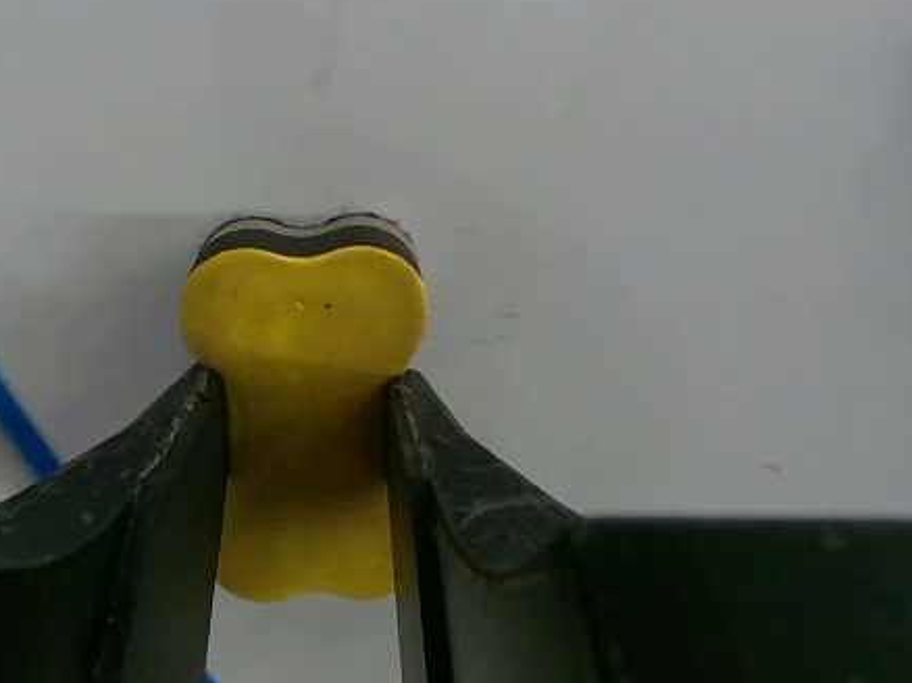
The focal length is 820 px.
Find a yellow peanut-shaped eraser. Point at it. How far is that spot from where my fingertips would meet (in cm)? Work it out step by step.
Where the fingertips would meet: pixel (308, 385), depth: about 14.9 cm
Yellow peanut-shaped eraser: pixel (302, 413), depth: about 14.0 cm
Forward = object depth - fingertip depth = 14.0 - 14.9 = -0.9 cm
Right of the fingertips: about -0.1 cm
Down from the fingertips: about 0.4 cm
Distance = sqrt(forward^2 + right^2 + down^2) = sqrt((-0.9)^2 + (-0.1)^2 + 0.4^2) = 1.0 cm
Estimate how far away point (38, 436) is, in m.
0.164
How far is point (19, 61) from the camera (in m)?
0.138
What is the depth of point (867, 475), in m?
0.173
